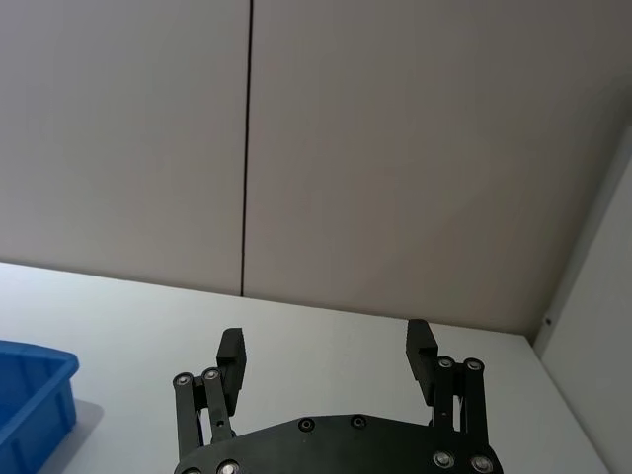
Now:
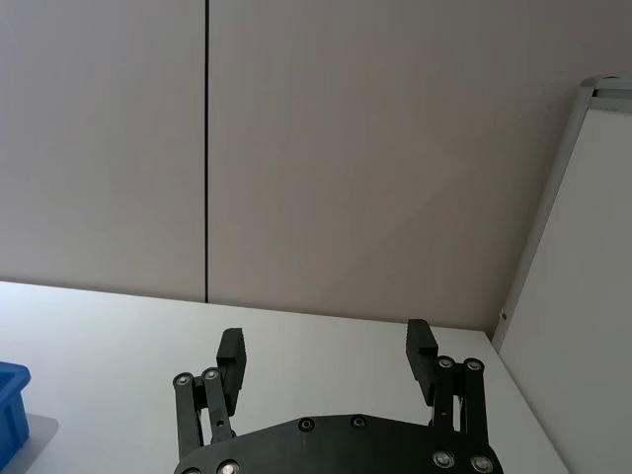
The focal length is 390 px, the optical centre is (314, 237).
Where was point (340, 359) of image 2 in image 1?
[375, 359]
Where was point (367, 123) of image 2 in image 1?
[410, 119]
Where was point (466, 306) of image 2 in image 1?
[507, 309]
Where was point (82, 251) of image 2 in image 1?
[124, 242]
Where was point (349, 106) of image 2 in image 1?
[391, 101]
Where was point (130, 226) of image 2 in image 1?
[170, 220]
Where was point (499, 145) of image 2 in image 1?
[550, 142]
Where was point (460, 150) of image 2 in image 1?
[507, 147]
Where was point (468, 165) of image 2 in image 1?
[515, 163]
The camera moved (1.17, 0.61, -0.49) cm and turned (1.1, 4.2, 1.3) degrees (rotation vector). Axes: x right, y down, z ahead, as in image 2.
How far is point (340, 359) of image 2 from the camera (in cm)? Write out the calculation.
In image 1: (375, 359)
Lens distortion: small
With the camera's turn undone = (375, 359) rotated by (-1.1, -4.2, -1.3) degrees = (349, 365)
Disparity in x = 349 − 340 = 9 px, too small to triangulate
Depth ≈ 49.6 cm
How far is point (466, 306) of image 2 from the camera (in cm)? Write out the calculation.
In image 1: (507, 309)
Lens distortion: small
With the camera's turn undone = (507, 309) rotated by (-1.1, -4.2, -1.3) degrees = (475, 310)
Disparity in x = 475 − 466 = 9 px, too small to triangulate
Depth ≈ 57.2 cm
